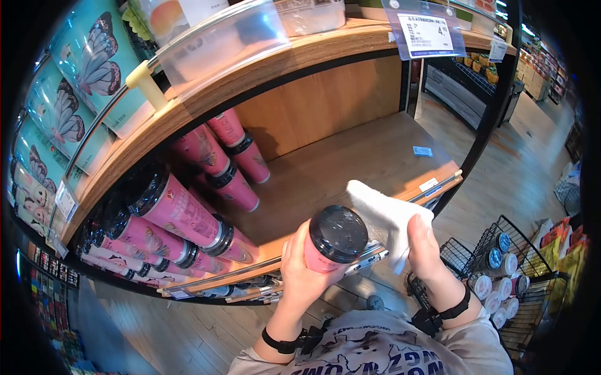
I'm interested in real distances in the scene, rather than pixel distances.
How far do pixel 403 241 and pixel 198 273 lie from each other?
544 mm

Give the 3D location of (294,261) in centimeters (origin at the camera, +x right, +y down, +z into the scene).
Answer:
(-1.1, 10.5, 27.1)

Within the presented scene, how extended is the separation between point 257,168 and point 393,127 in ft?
1.603

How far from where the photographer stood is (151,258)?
31.2 cm

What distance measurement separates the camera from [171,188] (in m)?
0.215

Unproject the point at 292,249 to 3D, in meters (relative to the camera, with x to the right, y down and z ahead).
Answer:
(-0.014, 0.087, 0.275)

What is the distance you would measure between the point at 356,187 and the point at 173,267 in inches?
18.33

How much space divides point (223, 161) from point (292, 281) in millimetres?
294

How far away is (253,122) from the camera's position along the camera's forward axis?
1.738 ft

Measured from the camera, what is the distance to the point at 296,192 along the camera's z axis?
1.868 feet

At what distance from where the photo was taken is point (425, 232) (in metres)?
0.190

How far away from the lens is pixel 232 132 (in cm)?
42.5

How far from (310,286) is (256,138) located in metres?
0.459

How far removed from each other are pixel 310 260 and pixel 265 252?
0.237 meters

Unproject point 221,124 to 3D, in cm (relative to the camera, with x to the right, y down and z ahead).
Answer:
(-18.4, -15.1, 39.5)

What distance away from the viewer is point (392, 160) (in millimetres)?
544

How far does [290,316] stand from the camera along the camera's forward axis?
267 millimetres

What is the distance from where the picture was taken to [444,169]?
18.70 inches
